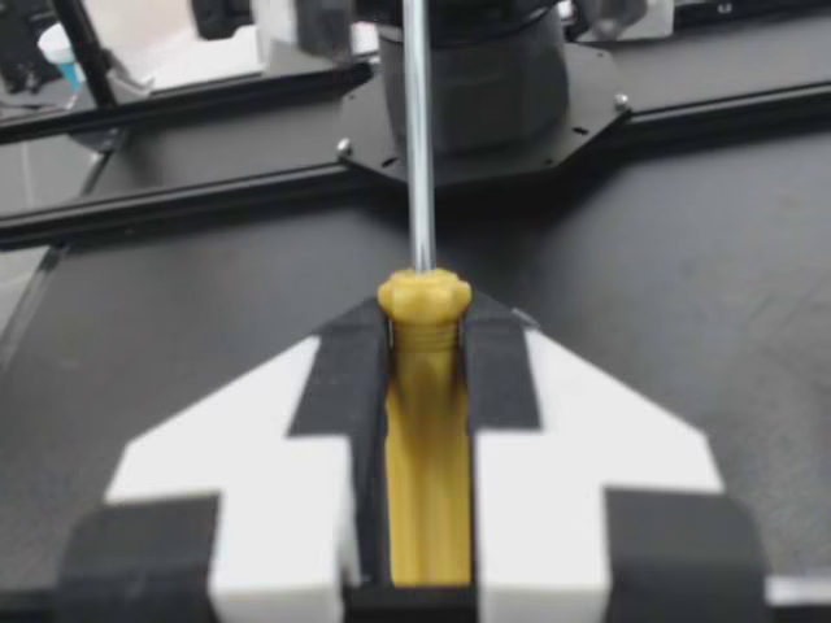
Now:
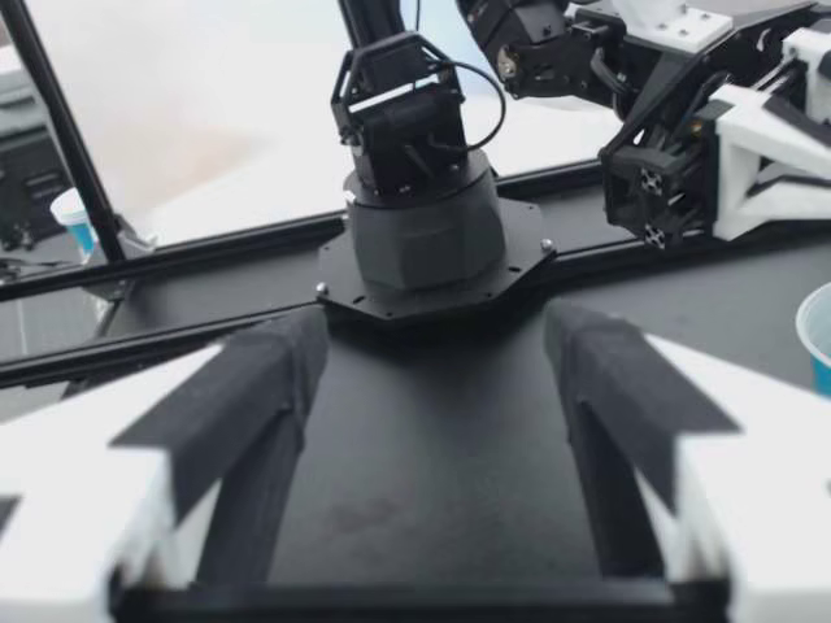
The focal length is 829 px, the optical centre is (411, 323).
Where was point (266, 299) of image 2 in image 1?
[279, 156]
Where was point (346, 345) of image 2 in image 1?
[372, 217]
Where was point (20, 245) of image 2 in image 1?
[24, 88]
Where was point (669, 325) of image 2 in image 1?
[769, 210]
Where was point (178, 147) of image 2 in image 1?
out of view
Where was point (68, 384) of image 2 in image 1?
[48, 249]
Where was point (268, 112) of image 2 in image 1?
out of view
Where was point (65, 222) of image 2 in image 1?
[56, 60]
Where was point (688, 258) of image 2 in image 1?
[795, 124]
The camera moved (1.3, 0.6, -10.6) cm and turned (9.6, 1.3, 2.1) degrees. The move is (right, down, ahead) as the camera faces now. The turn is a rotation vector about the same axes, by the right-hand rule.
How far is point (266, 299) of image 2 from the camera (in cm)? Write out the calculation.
Same point in image 1: (279, 156)
Lens distortion: small
Corrected for the turn = (279, 156) rotated by (-9.6, -1.3, -2.1) degrees = (259, 302)
Disparity in x = 259 - 266 = -7 px, too small to triangulate
Depth ≈ 75.8 cm
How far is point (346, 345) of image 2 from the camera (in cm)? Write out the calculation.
Same point in image 1: (372, 217)
Lens distortion: small
Corrected for the turn = (372, 217) rotated by (-9.6, -1.3, -2.1) degrees = (352, 358)
Disparity in y = 358 - 345 = 13 px
Pixels from centre = 358 - 323 = 35 px
Depth = (focal length · move down - pixels from centre · move ahead) / disparity = (829 · 0.6 - 35 · (-10.6)) / 13 = (497.4 - (-371)) / 13 = 868.4 / 13 = 66.8 cm
